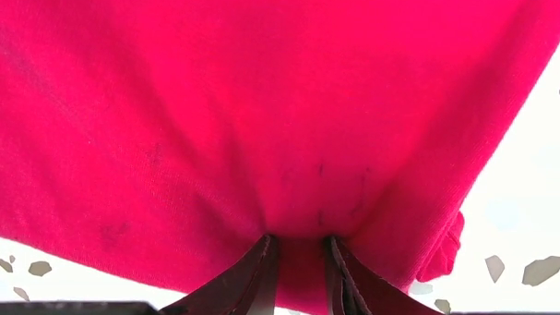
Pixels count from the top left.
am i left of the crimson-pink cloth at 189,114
No
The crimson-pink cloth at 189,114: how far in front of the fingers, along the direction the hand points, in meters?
0.031 m.
